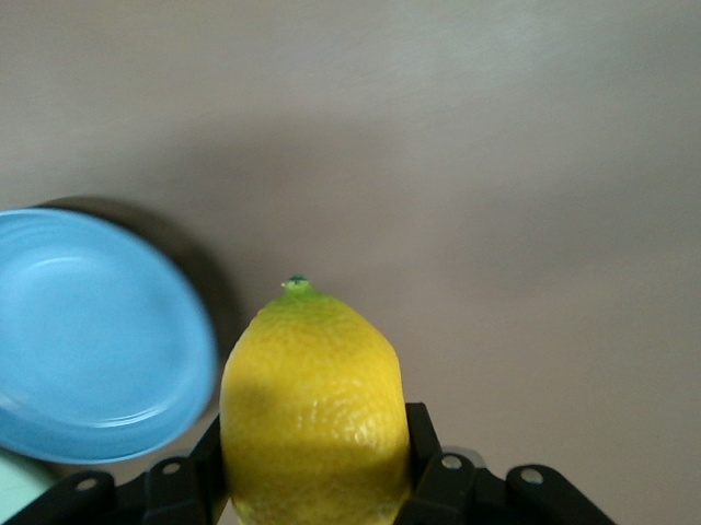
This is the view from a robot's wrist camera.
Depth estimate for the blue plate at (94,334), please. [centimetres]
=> 30.1 cm
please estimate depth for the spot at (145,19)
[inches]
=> 9.6 in
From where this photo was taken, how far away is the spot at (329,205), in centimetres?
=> 28.7 cm
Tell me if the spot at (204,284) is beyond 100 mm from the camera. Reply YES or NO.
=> YES
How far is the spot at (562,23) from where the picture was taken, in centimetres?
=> 25.3 cm
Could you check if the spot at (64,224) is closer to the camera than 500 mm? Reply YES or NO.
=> YES
